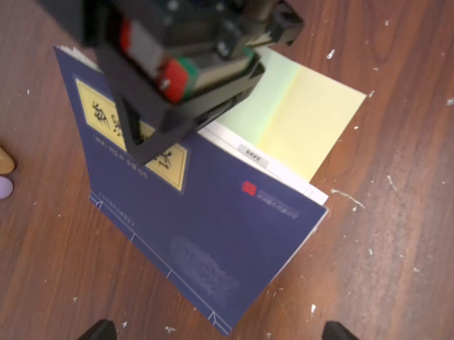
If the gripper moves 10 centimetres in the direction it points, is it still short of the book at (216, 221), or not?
no
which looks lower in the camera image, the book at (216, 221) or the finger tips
the finger tips
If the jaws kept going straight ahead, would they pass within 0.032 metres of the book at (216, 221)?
yes
